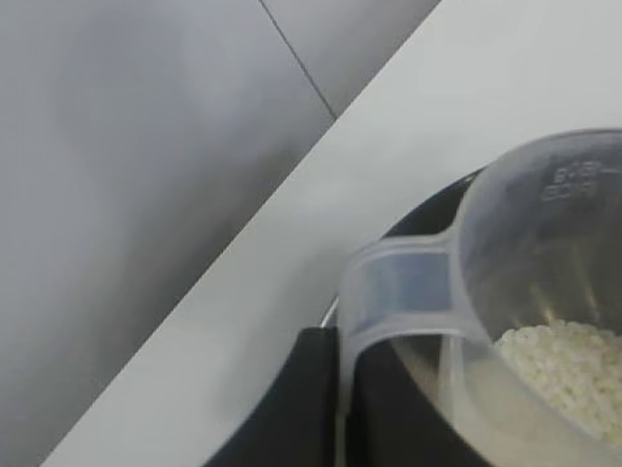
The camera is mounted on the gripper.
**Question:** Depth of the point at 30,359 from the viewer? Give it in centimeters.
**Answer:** About 46.9 cm.

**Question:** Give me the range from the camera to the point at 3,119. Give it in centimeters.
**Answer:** The point at 3,119 sits about 37.1 cm away.

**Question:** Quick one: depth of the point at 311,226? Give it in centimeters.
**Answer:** It's 38.6 cm away.

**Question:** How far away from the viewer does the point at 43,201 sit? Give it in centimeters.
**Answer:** About 41.5 cm.

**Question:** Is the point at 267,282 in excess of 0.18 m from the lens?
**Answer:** Yes.

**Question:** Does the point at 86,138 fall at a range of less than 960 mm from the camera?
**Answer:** Yes.

